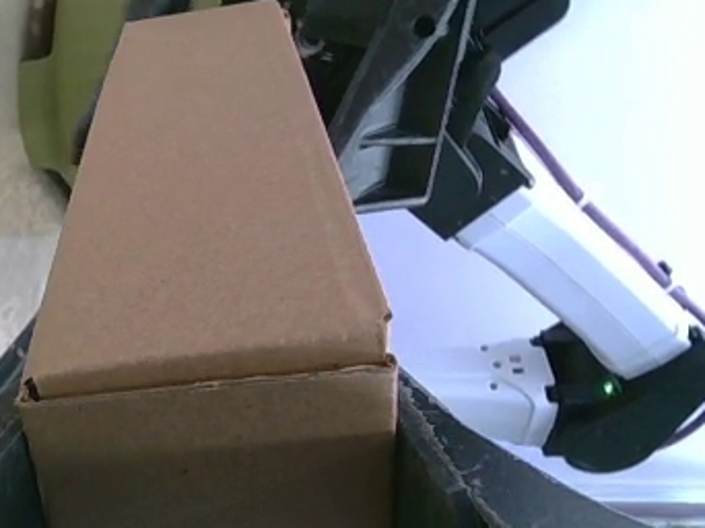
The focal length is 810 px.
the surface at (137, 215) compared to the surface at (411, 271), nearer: the surface at (137, 215)
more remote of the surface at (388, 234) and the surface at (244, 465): the surface at (388, 234)
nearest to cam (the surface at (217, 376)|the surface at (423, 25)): the surface at (217, 376)
